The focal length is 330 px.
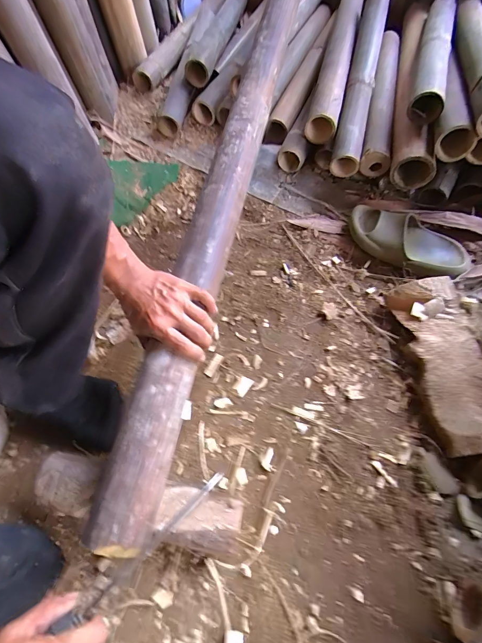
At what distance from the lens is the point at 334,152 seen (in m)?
0.666

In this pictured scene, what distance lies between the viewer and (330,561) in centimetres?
44.5

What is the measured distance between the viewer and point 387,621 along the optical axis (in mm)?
417

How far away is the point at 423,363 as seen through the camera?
53.6 cm

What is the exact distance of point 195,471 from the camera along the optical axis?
495 mm

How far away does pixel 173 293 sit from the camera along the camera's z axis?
430 millimetres

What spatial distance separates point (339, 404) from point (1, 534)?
0.495 m

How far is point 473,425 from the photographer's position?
48.2 cm

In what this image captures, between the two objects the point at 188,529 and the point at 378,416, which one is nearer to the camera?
the point at 188,529

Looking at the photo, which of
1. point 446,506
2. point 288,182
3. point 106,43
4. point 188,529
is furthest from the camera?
point 106,43

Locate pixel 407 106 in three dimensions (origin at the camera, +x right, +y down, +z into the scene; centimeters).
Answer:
(32.9, -42.4, 63.4)

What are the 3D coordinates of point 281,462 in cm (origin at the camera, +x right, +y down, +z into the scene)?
(6.3, 21.6, 50.0)

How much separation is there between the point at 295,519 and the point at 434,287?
0.441m

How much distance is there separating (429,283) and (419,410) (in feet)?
0.721

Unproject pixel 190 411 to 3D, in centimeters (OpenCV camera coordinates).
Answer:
(-8.3, 14.8, 54.0)

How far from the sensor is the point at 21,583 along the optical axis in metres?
0.408

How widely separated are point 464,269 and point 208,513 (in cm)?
62.0

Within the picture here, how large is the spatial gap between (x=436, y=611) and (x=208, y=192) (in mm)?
659

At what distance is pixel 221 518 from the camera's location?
0.423 m

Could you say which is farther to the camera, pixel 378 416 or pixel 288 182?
pixel 288 182

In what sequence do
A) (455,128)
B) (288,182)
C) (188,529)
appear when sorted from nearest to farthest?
(188,529) < (455,128) < (288,182)

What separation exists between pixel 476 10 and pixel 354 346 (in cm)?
77.7

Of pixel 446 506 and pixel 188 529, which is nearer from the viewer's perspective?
pixel 188 529
